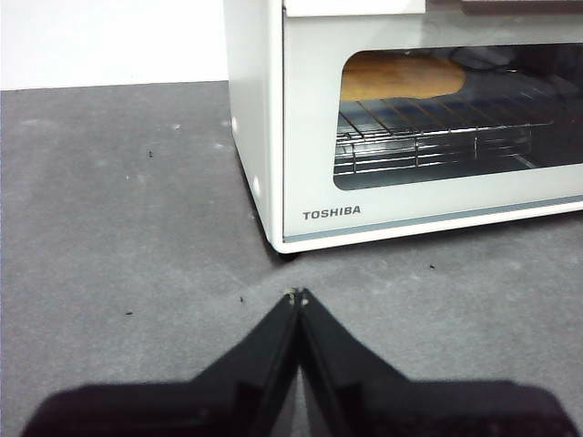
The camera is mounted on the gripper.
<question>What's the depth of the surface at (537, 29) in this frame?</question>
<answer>roughly 234 mm</answer>
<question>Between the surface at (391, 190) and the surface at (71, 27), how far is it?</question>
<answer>roughly 560 mm</answer>
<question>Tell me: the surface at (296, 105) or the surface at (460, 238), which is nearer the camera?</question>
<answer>the surface at (296, 105)</answer>
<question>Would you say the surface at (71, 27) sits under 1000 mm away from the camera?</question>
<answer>yep</answer>
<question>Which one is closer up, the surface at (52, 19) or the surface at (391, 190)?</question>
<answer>the surface at (391, 190)</answer>
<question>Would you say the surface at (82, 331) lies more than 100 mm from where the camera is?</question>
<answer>yep</answer>
